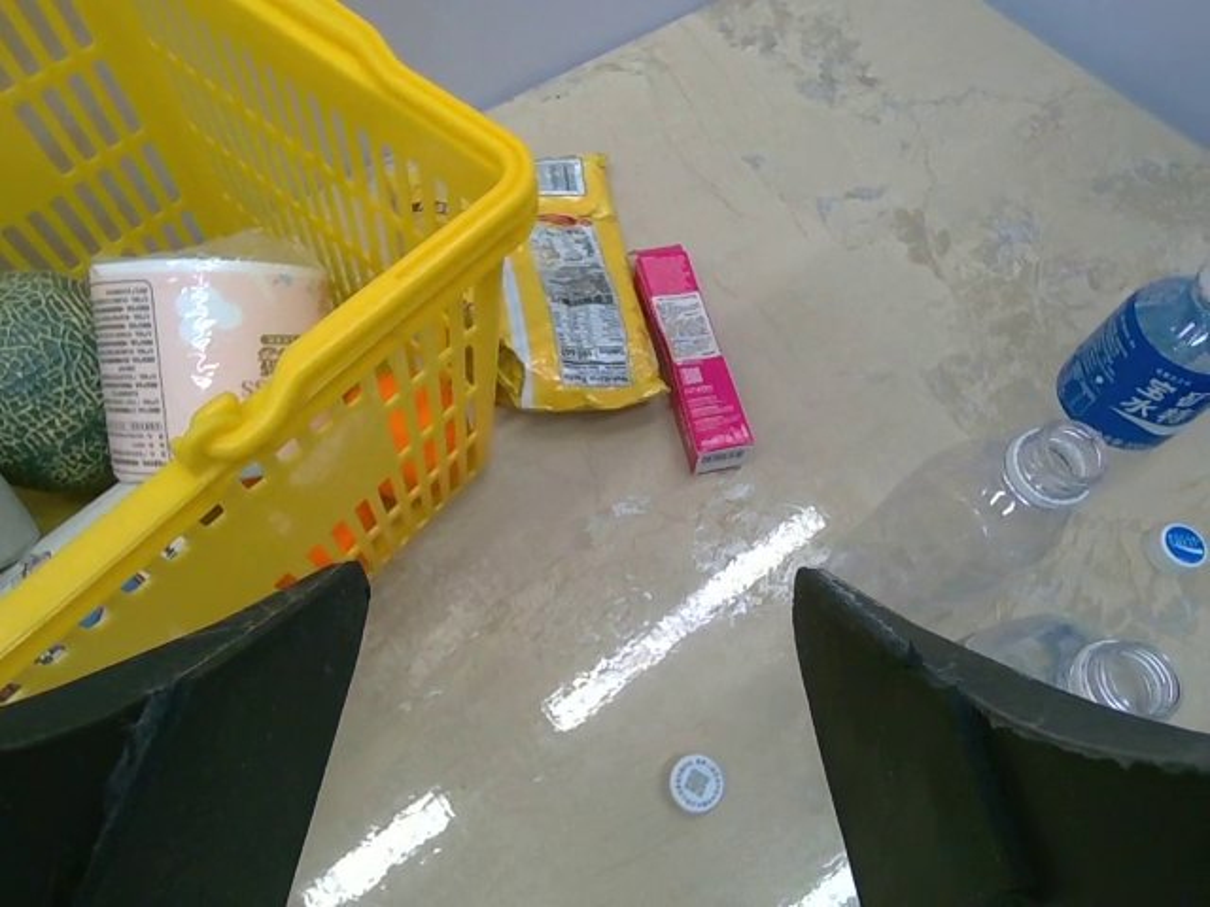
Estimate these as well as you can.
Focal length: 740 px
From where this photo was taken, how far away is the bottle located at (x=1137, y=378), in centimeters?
35.8
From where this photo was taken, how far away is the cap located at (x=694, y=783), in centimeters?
39.4
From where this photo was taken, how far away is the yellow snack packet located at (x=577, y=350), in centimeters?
47.9
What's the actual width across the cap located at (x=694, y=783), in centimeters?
2.9
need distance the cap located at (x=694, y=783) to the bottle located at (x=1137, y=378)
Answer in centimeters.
30.4
